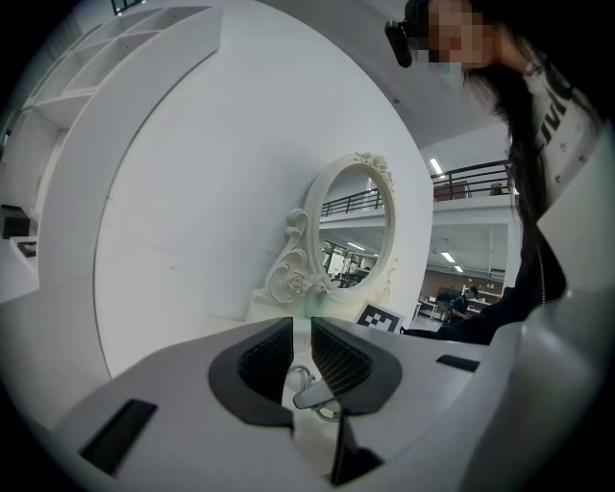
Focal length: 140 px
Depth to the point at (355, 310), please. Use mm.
573 millimetres
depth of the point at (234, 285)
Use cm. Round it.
41 centimetres
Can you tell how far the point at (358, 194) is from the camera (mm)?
615 millimetres
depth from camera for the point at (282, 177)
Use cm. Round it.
46 centimetres
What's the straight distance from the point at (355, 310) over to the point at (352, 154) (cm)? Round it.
65 centimetres
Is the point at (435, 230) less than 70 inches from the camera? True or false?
false
